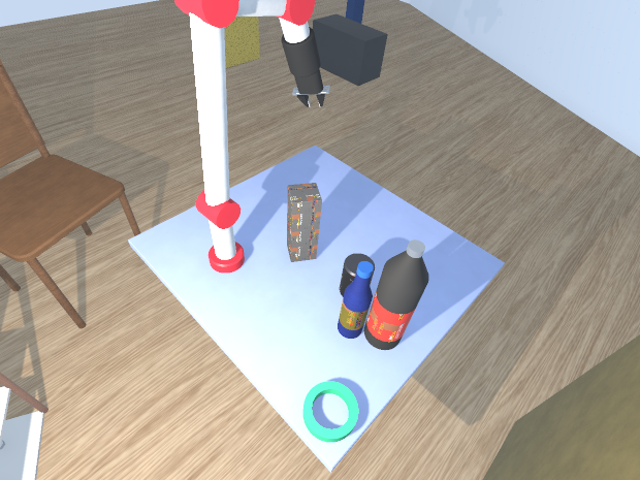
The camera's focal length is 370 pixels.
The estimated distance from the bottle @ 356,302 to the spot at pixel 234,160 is 1820 millimeters.
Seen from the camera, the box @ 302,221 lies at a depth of 906 millimeters.
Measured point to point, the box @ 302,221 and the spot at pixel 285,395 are 392 millimeters apart.
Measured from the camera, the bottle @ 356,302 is 766 millimeters away.
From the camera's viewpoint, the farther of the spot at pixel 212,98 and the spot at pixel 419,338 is the spot at pixel 419,338.
